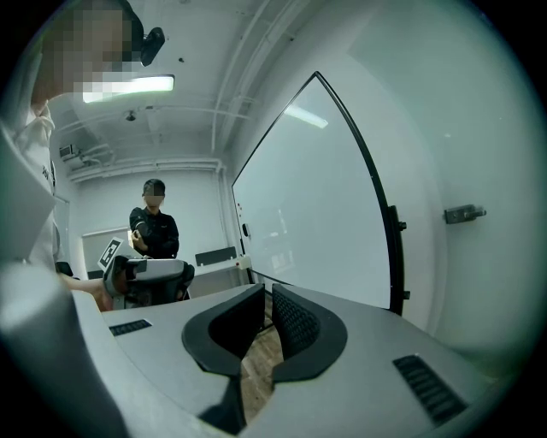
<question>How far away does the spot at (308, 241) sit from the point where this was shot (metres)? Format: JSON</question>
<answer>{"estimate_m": 0.54}</answer>
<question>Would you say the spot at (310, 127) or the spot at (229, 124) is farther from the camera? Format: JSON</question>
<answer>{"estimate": "spot at (229, 124)"}</answer>
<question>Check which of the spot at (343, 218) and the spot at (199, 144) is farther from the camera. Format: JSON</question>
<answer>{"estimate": "spot at (199, 144)"}</answer>
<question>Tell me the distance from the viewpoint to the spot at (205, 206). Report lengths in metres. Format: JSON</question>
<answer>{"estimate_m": 2.51}</answer>
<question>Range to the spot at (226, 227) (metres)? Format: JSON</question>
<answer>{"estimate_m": 2.65}</answer>
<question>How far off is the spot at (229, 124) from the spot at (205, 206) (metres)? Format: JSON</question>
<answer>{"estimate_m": 1.72}</answer>
